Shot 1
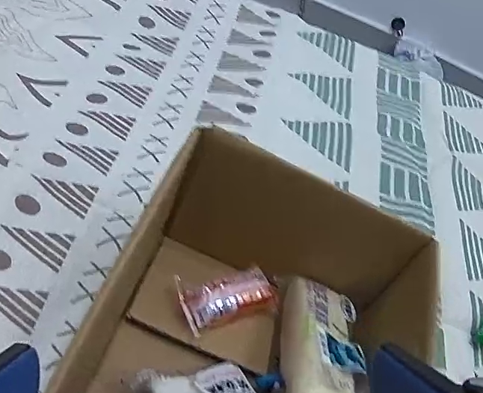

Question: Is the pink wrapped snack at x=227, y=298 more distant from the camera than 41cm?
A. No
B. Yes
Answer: A.

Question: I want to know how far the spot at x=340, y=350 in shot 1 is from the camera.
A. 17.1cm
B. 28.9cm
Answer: B.

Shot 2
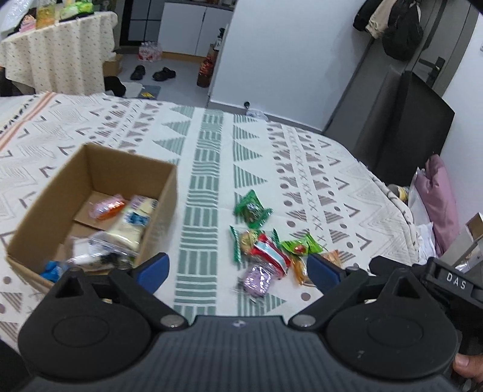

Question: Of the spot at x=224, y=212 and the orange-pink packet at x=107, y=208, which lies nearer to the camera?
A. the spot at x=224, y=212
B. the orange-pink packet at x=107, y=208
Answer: B.

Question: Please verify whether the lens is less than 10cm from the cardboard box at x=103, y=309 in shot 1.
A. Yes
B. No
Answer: B.

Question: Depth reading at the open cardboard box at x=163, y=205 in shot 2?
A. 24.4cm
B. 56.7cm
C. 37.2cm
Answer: A.

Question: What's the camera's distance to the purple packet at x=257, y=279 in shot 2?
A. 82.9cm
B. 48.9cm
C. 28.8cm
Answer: C.

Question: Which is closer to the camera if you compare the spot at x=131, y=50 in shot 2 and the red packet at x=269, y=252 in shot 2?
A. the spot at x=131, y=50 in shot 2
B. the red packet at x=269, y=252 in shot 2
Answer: B.

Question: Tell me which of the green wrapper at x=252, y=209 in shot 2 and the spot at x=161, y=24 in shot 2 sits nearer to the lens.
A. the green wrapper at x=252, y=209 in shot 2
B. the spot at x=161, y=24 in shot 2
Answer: A.

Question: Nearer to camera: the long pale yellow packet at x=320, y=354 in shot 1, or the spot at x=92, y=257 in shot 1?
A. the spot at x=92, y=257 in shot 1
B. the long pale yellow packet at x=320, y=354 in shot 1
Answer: B.

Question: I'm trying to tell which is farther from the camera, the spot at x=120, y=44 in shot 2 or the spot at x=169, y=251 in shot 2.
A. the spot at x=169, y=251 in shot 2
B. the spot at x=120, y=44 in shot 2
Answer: B.

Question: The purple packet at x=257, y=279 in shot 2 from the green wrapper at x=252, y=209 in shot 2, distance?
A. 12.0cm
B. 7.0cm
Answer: A.

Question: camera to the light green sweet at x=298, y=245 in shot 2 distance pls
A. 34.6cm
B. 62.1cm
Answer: A.

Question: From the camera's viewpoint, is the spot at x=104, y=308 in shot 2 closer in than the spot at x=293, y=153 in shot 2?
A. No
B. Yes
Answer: B.

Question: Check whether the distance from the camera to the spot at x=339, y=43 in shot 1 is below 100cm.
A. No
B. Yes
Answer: B.

